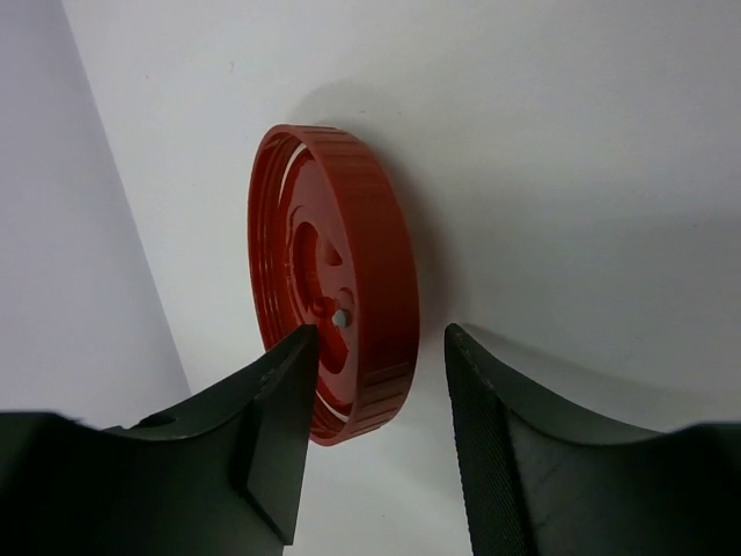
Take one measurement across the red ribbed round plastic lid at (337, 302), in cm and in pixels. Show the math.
Actual size ≈ 10.0 cm
Edges: (308, 127), (359, 434)
Size in pixels = √((359 − 308)² + (434 − 127)²) = 311 px
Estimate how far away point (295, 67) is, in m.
0.179
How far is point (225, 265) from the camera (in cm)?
29.6
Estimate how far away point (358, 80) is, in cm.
15.6
